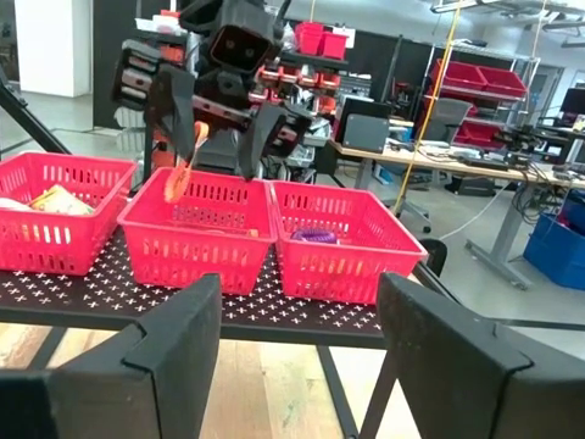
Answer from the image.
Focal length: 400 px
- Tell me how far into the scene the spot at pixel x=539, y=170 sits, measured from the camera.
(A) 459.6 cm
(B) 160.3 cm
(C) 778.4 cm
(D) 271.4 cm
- D
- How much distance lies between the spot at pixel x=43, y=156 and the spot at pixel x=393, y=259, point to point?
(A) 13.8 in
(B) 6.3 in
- A
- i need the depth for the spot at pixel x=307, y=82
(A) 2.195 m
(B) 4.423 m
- A
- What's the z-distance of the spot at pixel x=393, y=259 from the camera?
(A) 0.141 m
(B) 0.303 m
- B
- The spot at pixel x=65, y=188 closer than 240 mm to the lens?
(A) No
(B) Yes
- A
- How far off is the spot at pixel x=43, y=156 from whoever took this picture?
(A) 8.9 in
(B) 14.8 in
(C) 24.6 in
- B
